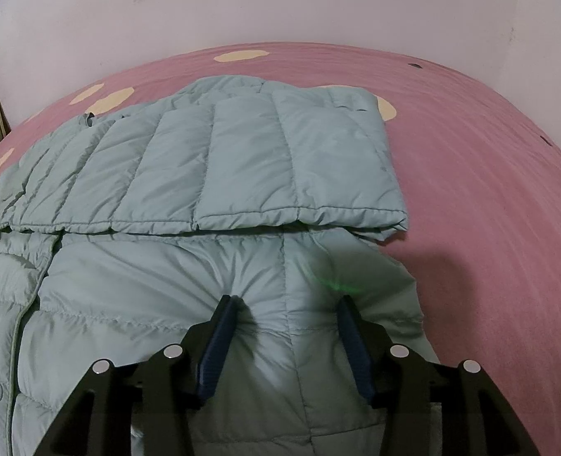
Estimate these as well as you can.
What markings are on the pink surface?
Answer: Cream-coloured spots
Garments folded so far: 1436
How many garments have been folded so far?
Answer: 1436 garments
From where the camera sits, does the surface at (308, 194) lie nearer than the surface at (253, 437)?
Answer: No.
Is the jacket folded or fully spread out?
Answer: The jacket is partly folded, with one section laid over the rest.
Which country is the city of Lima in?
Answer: Lima is in Peru.
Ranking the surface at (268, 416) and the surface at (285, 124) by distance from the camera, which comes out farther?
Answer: The surface at (285, 124).
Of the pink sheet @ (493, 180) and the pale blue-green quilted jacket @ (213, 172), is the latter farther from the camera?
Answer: No.
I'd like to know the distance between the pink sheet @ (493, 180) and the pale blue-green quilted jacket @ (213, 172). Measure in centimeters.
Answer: ~24.5 cm.
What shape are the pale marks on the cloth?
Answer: Rounded ovals
